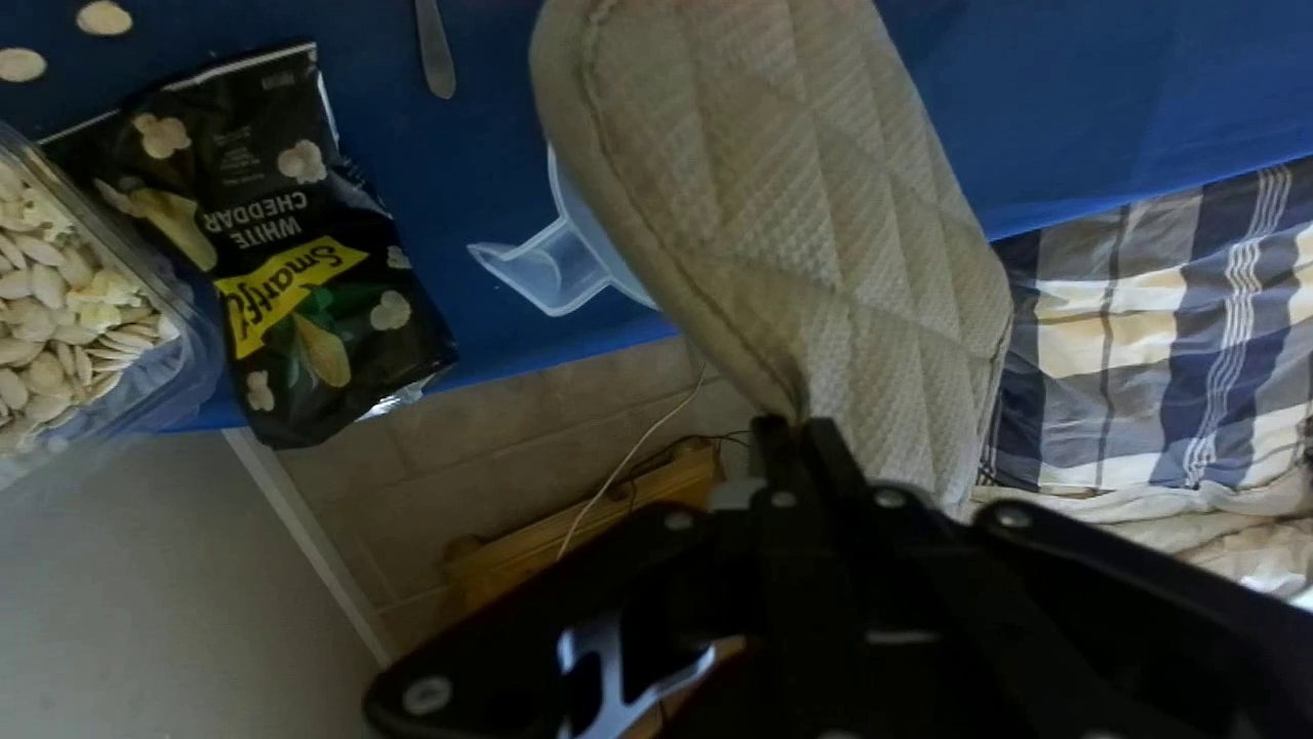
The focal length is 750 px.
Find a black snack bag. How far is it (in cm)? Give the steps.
Pixel: (216, 162)
Endpoints: (173, 84), (340, 429)
Size in pixels = √((340 - 173)² + (429 - 84)²) = 383 px
True size ≈ 16.8 cm
Depth = focal length · true size / size in pixels = 750 · 16.8 / 383 = 32.9 cm
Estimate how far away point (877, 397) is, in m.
0.178
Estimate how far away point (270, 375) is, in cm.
32.3
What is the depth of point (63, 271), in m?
0.328
